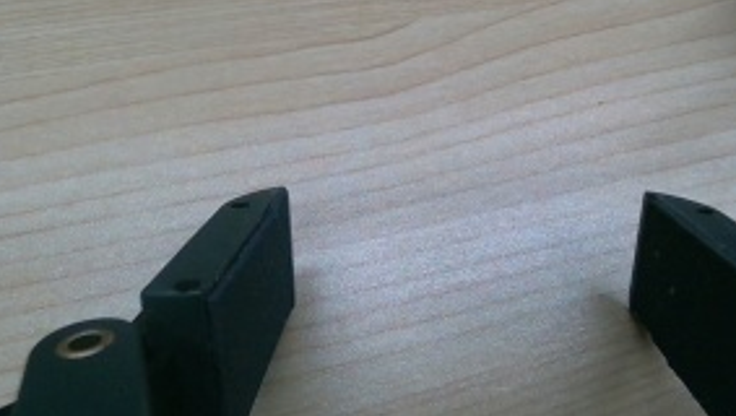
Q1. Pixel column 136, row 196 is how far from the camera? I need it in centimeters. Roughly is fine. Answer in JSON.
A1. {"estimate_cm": 12}

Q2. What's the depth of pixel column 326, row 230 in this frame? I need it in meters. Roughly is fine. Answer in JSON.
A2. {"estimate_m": 0.12}

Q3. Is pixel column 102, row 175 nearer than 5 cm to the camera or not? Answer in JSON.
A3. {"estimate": false}

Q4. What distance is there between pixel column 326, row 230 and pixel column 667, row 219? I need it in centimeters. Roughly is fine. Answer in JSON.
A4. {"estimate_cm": 7}

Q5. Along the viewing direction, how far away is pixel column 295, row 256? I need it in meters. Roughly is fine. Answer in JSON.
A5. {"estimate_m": 0.12}

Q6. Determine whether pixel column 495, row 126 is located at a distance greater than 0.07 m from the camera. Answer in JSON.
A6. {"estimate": true}

